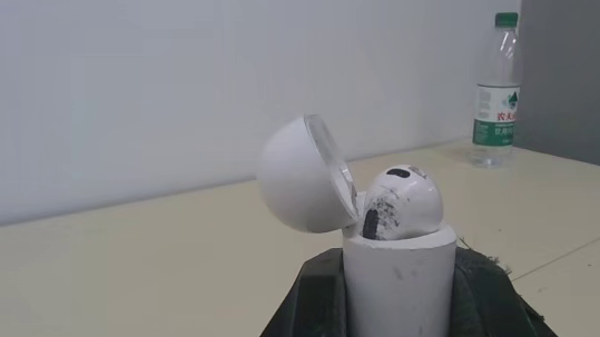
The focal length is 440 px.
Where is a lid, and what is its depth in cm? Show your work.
Location: (305, 182)
Edges: (281, 129), (326, 231)
Span in pixels = √((326 − 281)² + (231 − 129)²) = 111 px
Real span ≈ 1.9 cm
Depth = focal length × real span / span in pixels = 440 × 1.9 / 111 = 7.5 cm
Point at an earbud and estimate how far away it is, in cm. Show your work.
Location: (404, 202)
Edges: (365, 202), (441, 202)
Span in pixels = 441 − 365 = 76 px
Real span ≈ 1.3 cm
Depth = focal length × real span / span in pixels = 440 × 1.3 / 76 = 7.5 cm
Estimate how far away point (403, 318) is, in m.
0.08
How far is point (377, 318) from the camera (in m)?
0.08
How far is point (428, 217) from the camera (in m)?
0.08
